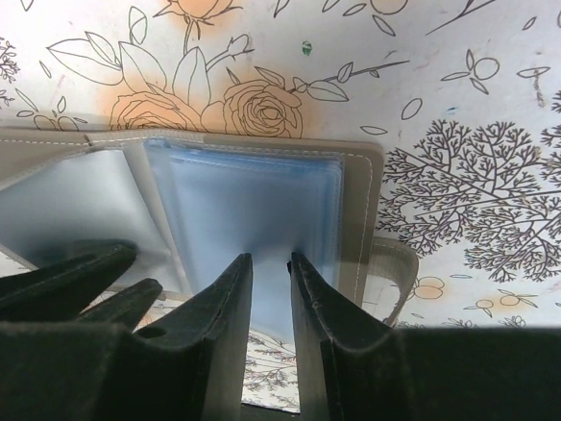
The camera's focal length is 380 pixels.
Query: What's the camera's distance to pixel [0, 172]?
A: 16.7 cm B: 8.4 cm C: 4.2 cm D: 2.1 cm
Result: A
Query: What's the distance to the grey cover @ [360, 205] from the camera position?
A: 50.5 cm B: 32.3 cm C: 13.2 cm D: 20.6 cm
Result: C
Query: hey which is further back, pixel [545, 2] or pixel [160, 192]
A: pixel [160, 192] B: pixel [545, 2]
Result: A
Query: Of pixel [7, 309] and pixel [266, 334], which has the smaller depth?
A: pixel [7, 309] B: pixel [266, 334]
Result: A
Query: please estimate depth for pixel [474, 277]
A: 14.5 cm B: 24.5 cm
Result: A
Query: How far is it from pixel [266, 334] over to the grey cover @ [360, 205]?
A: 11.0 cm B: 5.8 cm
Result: A
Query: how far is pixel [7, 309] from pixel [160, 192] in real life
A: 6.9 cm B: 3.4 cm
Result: A
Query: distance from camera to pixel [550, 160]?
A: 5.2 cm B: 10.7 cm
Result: B
